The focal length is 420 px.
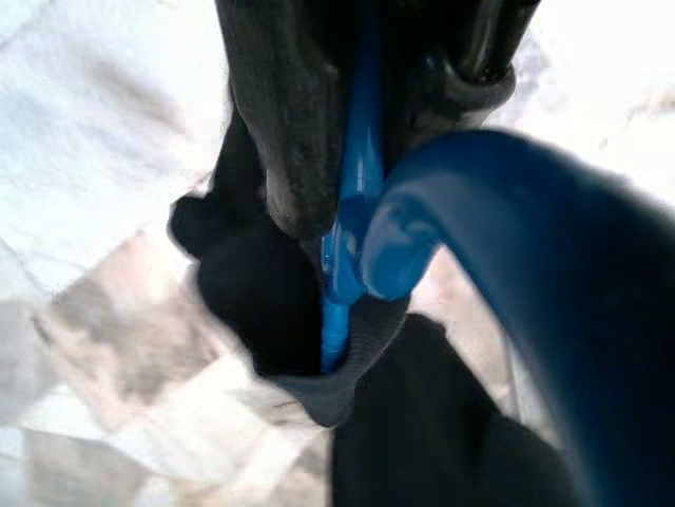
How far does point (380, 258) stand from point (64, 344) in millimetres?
942

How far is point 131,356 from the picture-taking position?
849 mm

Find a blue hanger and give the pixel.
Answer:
(475, 243)

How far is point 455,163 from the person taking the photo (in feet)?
0.207

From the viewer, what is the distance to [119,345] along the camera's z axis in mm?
836

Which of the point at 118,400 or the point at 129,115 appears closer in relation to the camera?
the point at 129,115

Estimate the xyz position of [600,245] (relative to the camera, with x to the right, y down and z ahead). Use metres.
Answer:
(0.033, -0.002, 0.052)

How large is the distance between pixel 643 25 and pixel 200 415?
115.8 centimetres

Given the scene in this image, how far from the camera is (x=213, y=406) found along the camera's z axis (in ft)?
3.059

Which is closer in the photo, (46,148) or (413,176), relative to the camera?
(413,176)

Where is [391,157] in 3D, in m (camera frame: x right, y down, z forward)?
(0.009, -0.016, 0.068)

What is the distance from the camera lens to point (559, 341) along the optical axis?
0.168 feet

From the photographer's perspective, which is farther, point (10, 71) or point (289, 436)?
point (289, 436)

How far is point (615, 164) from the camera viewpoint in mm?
826

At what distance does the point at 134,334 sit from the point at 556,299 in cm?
90.3

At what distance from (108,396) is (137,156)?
1.735 feet

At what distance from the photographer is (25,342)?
806 millimetres

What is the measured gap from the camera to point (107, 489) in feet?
3.268
